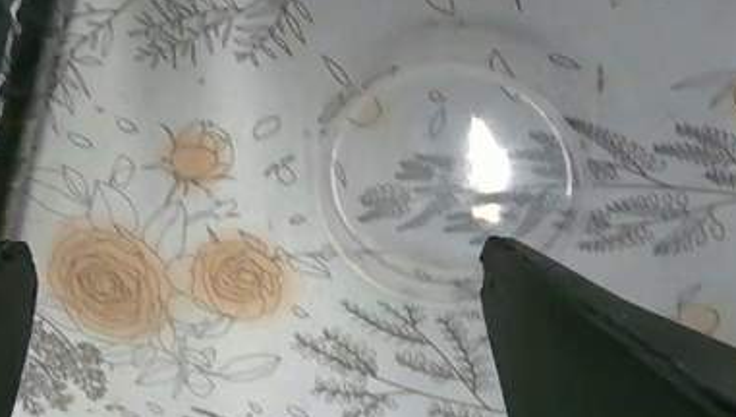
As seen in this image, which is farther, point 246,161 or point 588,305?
point 246,161

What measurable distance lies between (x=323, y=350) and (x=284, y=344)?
1.1cm

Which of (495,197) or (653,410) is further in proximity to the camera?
(495,197)

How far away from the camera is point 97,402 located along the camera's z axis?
0.883 ft

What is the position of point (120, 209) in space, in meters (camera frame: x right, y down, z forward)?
(-0.071, 0.000, 0.233)

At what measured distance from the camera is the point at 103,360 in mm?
260

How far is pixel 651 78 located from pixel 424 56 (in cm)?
5.1

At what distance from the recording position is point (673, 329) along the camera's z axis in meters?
0.107

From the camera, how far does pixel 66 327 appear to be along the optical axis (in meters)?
0.256

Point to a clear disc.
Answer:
(449, 178)

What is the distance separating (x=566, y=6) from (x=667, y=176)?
0.157ft

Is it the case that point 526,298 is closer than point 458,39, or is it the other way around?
point 526,298

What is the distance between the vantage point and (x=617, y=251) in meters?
0.217

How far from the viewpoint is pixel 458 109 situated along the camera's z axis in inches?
8.07

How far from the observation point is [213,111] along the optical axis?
0.215m

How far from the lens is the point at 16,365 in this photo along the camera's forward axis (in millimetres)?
134

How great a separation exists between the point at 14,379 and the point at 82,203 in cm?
10.6

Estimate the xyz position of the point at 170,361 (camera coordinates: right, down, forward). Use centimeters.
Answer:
(-6.2, 4.7, 25.6)
